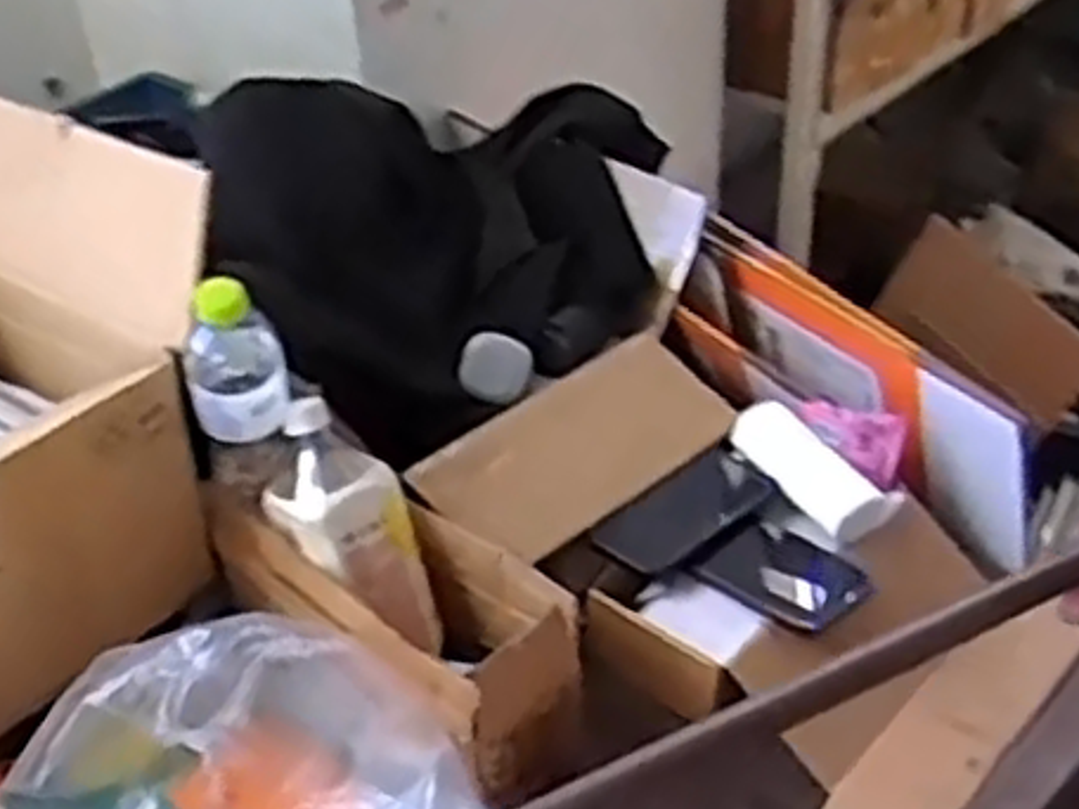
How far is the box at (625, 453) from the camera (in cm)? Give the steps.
Edges: (504, 411), (915, 687)
Physical span ~ 38.7 cm
Span in pixels = sqrt((915 - 504)**2 + (687 - 411)**2) = 495 px
Focal length ~ 1430 px
Depth = focal length * physical span / span in pixels = 1430 * 38.7 / 495 = 111.8 cm
